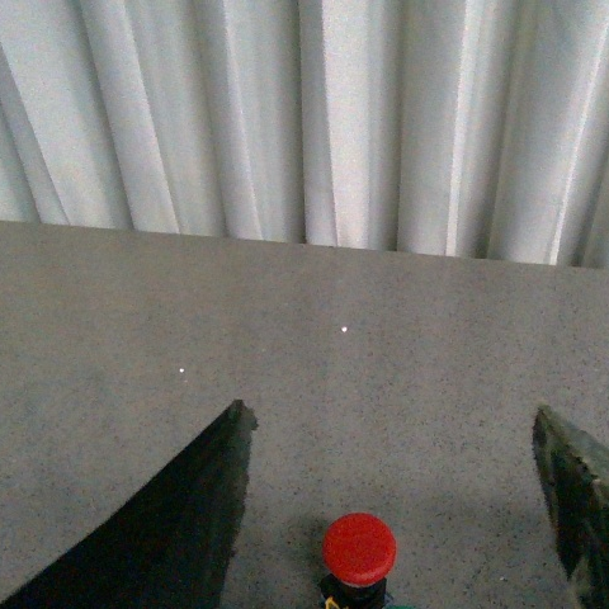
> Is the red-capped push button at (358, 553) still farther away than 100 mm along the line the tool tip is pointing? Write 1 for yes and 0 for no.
0
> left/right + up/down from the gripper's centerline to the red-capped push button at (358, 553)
Left 1 mm; down 160 mm.
